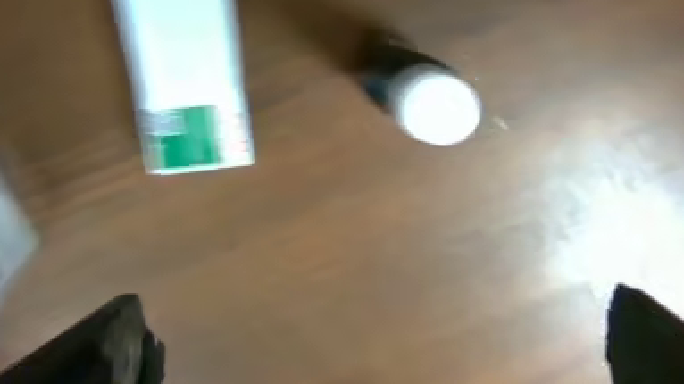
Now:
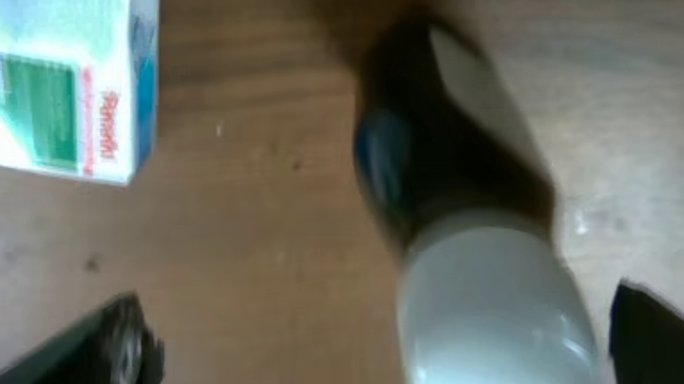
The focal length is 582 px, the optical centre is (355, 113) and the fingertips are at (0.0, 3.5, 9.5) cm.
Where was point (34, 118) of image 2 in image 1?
[193, 140]
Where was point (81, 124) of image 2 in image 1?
[219, 135]
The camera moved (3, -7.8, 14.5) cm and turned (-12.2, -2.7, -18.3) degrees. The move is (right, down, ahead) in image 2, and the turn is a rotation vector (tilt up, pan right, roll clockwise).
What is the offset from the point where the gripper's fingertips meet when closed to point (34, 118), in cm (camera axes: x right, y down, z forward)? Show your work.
In image 1: (193, 140)
Lens distortion: small
Without the rotation = (193, 140) rotated by (12.2, 2.7, 18.3) degrees = (238, -31)
Parallax in x = 238 - 34 = 204 px
Pixels from centre = 238 - 355 = -117 px
Depth = (focal length * move right - pixels from centre * move ahead) / parallax = (582 * 3 - (-117) * 14.5) / 204 = (1746 - (-1696.5)) / 204 = 3442.5 / 204 = 16.9 cm
Right of the camera = (x - centre x) * depth / focal length = (34 - 355) * 16.9 / 582 = -9.3 cm
Down from the camera = (y - centre y) * depth / focal length = (118 - 113) * 16.9 / 582 = 0.1 cm
From the fingertips = (right, down, depth) - fingertips = (-9.3, 0.1, 16.9) - (0.0, 3.5, 9.5) = (-9.3, -3.4, 7.4) cm
Would closing now pinch that exact spot? no
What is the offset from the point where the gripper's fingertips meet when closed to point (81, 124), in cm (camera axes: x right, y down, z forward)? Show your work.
In image 1: (219, 135)
Lens distortion: small
Without the rotation = (219, 135) rotated by (12.2, 2.7, 18.3) degrees = (264, -28)
Parallax in x = 264 - 81 = 183 px
Pixels from centre = 264 - 355 = -91 px
Depth = (focal length * move right - pixels from centre * move ahead) / parallax = (582 * 3 - (-91) * 14.5) / 183 = (1746 - (-1319.5)) / 183 = 3065.5 / 183 = 16.8 cm
Right of the camera = (x - centre x) * depth / focal length = (81 - 355) * 16.8 / 582 = -7.9 cm
Down from the camera = (y - centre y) * depth / focal length = (124 - 113) * 16.8 / 582 = 0.3 cm
From the fingertips = (right, down, depth) - fingertips = (-7.9, 0.3, 16.8) - (0.0, 3.5, 9.5) = (-7.9, -3.2, 7.3) cm
Would closing now pinch that exact spot? no
